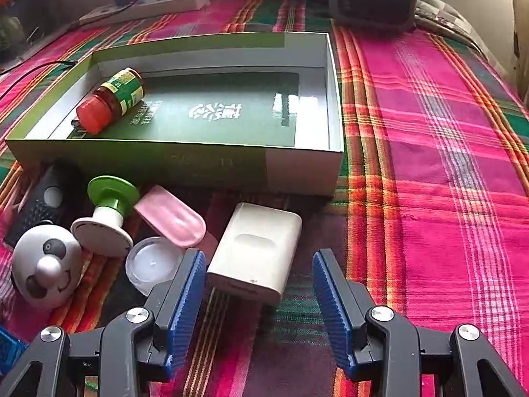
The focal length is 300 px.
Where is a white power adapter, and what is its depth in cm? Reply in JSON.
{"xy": [258, 240], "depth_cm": 12.8}
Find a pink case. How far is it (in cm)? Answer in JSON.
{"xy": [170, 215], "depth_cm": 13.5}
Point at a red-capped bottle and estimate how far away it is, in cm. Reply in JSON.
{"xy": [112, 100], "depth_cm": 20.6}
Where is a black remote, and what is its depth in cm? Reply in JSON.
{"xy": [46, 203], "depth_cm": 14.7}
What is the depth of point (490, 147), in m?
0.18
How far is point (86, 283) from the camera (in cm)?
13.5
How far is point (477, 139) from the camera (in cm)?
19.1
